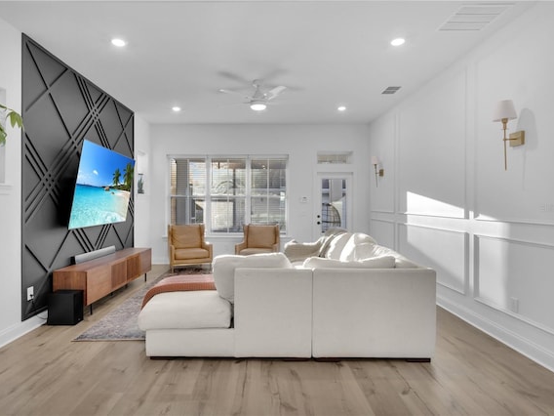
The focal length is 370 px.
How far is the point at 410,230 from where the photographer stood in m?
5.49

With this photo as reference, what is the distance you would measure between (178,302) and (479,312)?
293cm

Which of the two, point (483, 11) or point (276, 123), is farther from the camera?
point (276, 123)

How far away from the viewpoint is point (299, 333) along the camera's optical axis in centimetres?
286

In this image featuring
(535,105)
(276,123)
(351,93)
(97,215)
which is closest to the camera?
(535,105)

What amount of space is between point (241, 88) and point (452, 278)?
354 cm

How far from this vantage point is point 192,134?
24.2ft

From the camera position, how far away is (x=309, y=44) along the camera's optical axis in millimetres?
3749

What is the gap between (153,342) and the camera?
9.32 ft

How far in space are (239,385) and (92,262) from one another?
283 centimetres

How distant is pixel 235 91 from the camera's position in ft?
16.3

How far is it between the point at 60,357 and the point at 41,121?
7.66 feet

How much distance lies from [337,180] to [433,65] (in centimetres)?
353

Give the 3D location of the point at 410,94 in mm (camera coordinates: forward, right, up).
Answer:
(5478, 1925, 1647)

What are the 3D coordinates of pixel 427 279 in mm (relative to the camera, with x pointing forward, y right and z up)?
(2888, 1147, -547)

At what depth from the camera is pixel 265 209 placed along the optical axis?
7657 millimetres

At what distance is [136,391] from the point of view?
2.38m

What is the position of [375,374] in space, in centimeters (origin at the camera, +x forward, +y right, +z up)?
(268, 70, -118)

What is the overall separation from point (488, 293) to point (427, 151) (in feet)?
6.69

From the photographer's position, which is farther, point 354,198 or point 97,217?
point 354,198

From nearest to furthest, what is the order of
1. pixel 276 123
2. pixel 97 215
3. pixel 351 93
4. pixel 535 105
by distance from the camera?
pixel 535 105, pixel 97 215, pixel 351 93, pixel 276 123

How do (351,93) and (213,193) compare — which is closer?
(351,93)

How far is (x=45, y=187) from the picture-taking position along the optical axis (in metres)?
3.79
